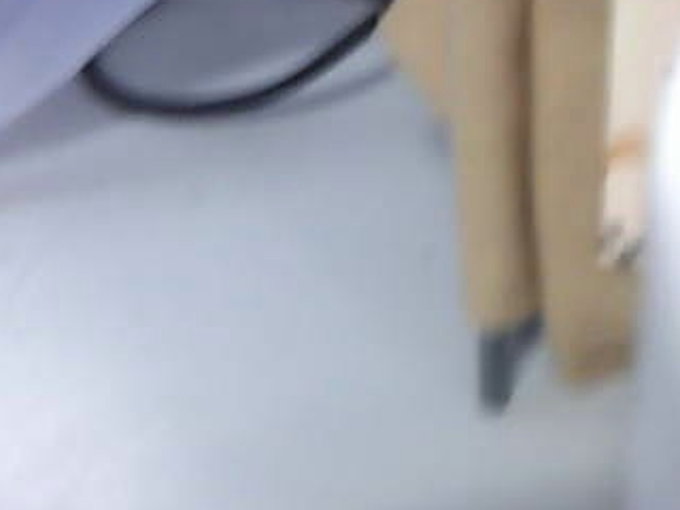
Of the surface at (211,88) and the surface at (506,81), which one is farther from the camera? surface at (211,88)
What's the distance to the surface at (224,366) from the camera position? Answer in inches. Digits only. 7.8
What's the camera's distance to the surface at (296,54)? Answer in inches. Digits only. 10.3
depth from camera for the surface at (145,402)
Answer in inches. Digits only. 7.7
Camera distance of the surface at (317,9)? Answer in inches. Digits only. 10.7
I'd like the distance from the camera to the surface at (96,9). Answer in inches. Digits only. 9.4
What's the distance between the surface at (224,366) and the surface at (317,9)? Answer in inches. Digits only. 4.6
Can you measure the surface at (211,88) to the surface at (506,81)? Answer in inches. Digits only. 4.8
